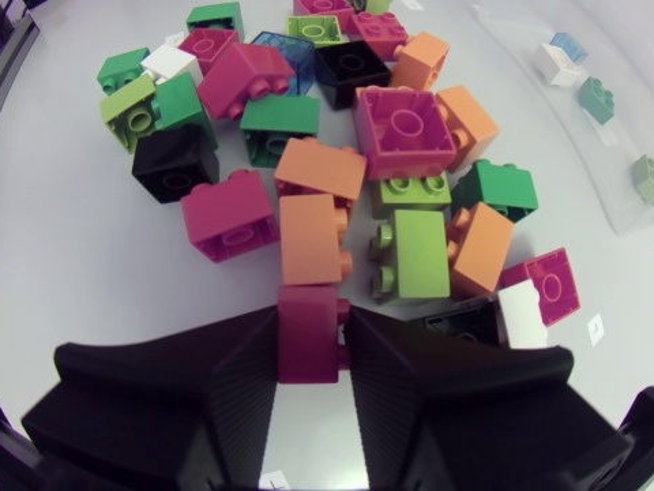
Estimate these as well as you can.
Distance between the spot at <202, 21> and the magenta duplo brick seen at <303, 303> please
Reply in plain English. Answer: Estimated: 7 inches.
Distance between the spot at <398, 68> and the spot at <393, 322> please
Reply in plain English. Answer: Estimated: 5 inches.
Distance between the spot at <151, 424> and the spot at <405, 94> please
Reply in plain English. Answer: Estimated: 5 inches.
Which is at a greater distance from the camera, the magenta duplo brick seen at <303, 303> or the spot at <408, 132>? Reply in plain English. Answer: The farther one is the spot at <408, 132>.
